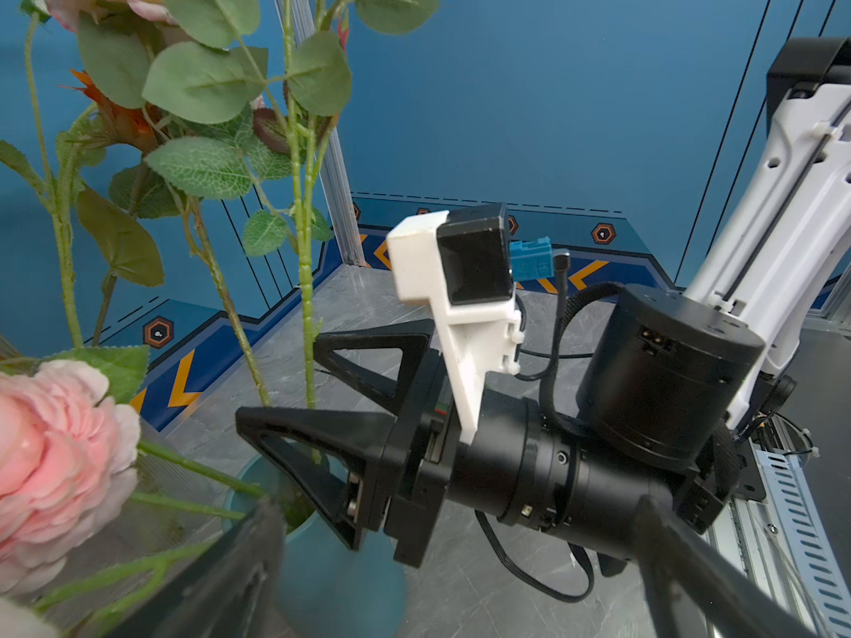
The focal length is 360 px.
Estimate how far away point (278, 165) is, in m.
0.212
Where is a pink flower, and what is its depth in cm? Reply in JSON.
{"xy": [48, 442], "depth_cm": 13.0}
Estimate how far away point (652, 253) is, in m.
0.713
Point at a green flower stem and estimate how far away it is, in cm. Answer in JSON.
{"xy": [240, 486], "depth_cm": 23.6}
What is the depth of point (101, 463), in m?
0.140
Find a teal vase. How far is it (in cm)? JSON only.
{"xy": [342, 590], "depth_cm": 25.4}
